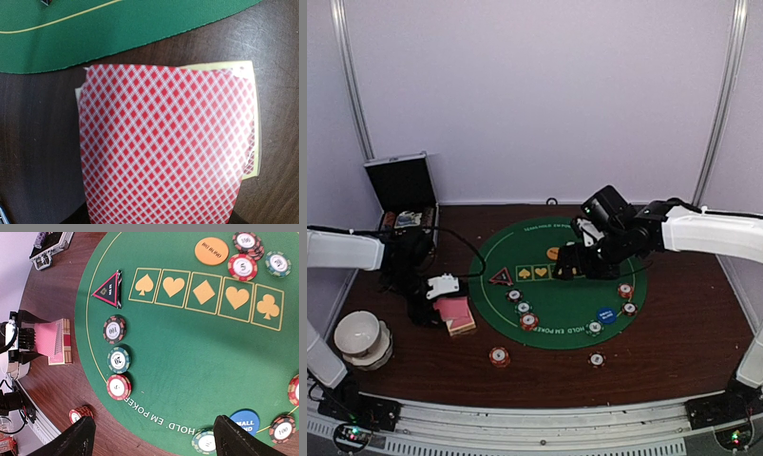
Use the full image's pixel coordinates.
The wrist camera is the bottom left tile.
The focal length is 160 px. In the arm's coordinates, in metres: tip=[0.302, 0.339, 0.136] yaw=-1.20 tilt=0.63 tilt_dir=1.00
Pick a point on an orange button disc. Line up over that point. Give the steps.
Orange button disc: pixel (211, 250)
Going straight down, the gripper lands at: (190, 390)
Gap right in the image ≈ 0.047 m
Gap up in the image ≈ 0.193 m
Image right, in the arm's axes = (cos(yaw), sin(yaw)) = (cos(-1.20), sin(-1.20)) = (0.362, -0.932)
Image up, in the arm's axes = (-sin(yaw), cos(yaw)) = (0.932, 0.362)
Move = gap right × image right + gap up × image up = 0.047 × (0.362, -0.932) + 0.193 × (0.932, 0.362) = (0.197, 0.026) m
Goal = tip + move = (0.302, 0.339) + (0.197, 0.026) = (0.499, 0.365) m
Distance to move = √(0.197² + 0.026²) = 0.199 m
Lined up before the move (within 0.02 m)? 0.199 ≥ 0.02, so no
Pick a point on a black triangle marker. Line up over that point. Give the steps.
Black triangle marker: pixel (109, 289)
Going straight down, the gripper lands at: (190, 390)
Gap right in the image ≈ -0.121 m
Gap up in the image ≈ 0.156 m
Image right, in the arm's axes = (cos(yaw), sin(yaw)) = (cos(-1.20), sin(-1.20)) = (0.362, -0.932)
Image up, in the arm's axes = (-sin(yaw), cos(yaw)) = (0.932, 0.362)
Move = gap right × image right + gap up × image up = -0.121 × (0.362, -0.932) + 0.156 × (0.932, 0.362) = (0.102, 0.169) m
Goal = tip + move = (0.302, 0.339) + (0.102, 0.169) = (0.404, 0.508) m
Distance to move = √(0.102² + 0.169²) = 0.197 m
Lined up before the move (within 0.02 m)? 0.197 ≥ 0.02, so no
